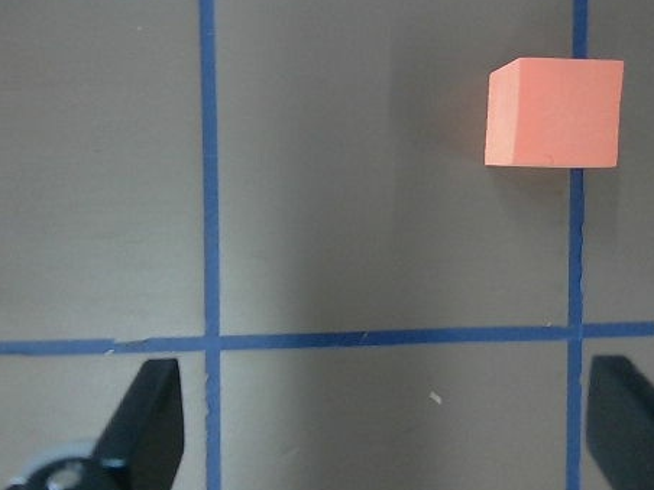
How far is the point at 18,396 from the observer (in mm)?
452

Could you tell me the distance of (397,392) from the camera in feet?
1.50

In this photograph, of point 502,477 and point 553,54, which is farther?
point 502,477

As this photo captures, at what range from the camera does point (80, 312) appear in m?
0.45

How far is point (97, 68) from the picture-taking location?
0.43m

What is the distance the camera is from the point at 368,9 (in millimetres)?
430

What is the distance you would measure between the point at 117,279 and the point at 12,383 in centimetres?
9.8

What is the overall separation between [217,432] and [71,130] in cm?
22.0

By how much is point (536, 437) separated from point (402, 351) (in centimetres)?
10.8

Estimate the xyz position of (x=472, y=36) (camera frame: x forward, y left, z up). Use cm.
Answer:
(43.3, -9.5, 13.6)

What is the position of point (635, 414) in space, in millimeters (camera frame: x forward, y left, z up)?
(121, -55, -30)

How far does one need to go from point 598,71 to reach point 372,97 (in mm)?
137

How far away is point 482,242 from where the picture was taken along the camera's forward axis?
1.466ft

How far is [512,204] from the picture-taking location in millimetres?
445

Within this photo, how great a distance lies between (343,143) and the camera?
439 millimetres

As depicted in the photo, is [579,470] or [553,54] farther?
[579,470]

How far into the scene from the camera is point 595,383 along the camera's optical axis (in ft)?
0.46

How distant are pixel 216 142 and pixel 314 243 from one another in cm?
9.2

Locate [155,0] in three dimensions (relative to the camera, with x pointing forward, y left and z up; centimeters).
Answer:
(42.8, 11.0, 15.7)

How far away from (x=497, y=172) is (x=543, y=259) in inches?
2.58
